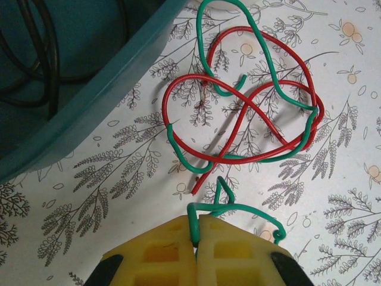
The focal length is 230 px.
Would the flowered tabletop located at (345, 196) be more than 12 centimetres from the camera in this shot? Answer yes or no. yes
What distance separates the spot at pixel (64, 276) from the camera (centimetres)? 12.6 centimetres
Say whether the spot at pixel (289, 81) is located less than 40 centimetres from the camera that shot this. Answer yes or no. yes
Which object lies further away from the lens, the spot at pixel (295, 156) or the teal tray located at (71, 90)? the spot at pixel (295, 156)
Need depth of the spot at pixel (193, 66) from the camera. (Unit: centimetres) 15.7 centimetres
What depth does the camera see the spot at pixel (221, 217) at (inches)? 5.8 inches
